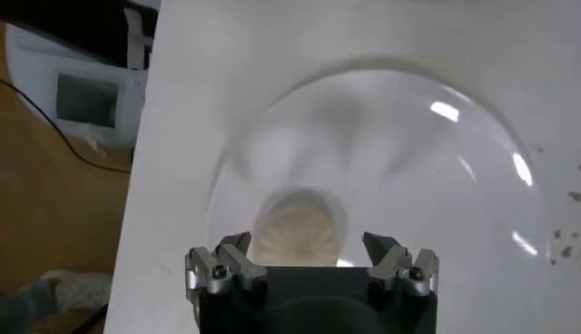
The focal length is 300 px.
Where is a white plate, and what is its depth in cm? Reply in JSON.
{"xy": [376, 138], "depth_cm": 28.8}
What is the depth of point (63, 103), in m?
0.797
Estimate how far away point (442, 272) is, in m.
0.295
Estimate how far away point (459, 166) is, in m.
0.291
